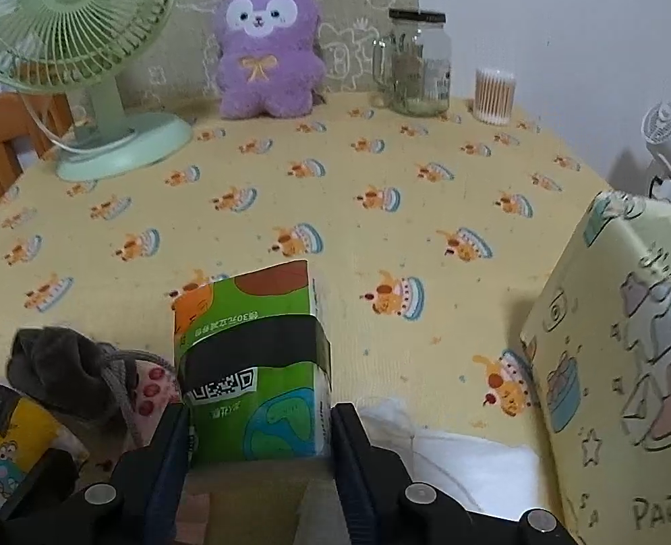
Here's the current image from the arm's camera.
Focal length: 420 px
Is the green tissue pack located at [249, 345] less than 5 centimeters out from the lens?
No.
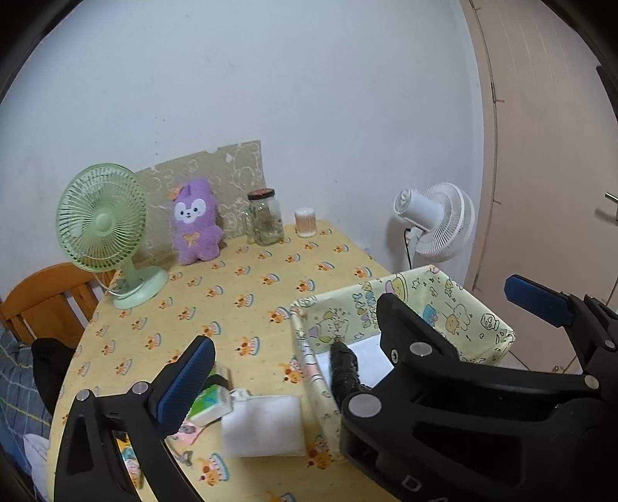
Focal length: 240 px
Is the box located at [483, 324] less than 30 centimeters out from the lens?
Yes.
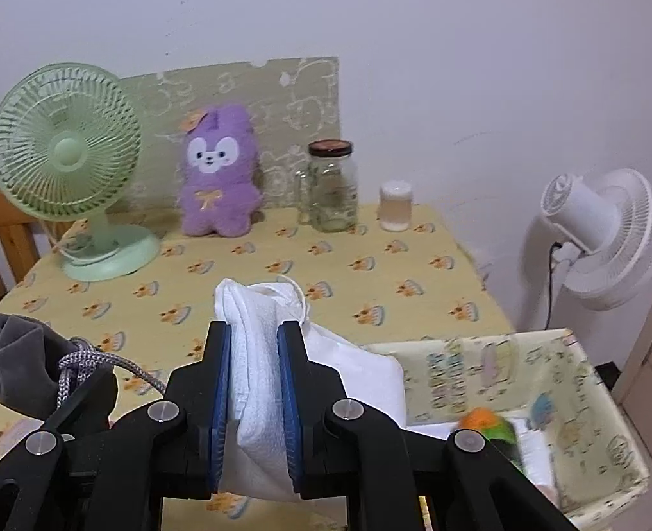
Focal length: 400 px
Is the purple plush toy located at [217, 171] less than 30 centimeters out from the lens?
No.
